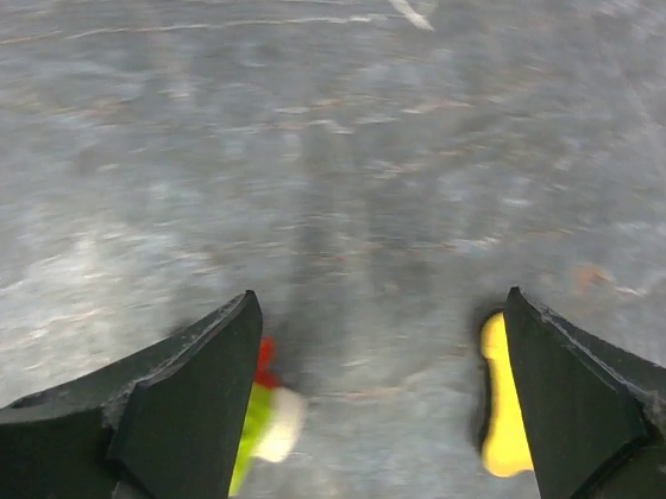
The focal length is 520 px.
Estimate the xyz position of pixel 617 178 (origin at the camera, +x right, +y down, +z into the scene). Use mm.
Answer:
(133, -33, 226)

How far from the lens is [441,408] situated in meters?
0.227

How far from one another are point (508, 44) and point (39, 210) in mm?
200

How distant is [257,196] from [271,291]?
1.54 inches

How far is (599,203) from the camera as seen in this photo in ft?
0.743

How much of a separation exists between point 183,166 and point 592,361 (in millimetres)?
167

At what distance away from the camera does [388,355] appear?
0.222 metres

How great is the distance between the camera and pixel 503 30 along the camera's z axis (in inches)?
8.46

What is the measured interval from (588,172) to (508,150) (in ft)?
0.134

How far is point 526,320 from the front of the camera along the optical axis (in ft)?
0.408

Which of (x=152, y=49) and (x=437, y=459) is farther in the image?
(x=437, y=459)

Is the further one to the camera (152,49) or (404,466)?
(404,466)

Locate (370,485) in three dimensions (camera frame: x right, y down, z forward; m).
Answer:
(0.017, 0.105, 0.227)

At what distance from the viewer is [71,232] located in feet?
0.675

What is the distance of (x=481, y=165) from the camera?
0.219m

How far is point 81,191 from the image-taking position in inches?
8.06

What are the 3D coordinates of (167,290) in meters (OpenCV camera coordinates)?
(-0.065, 0.016, 0.211)

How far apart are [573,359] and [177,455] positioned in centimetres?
7.4

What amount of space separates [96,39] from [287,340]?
0.446 feet

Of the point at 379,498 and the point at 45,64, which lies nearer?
the point at 45,64

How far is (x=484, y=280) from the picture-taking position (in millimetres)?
224
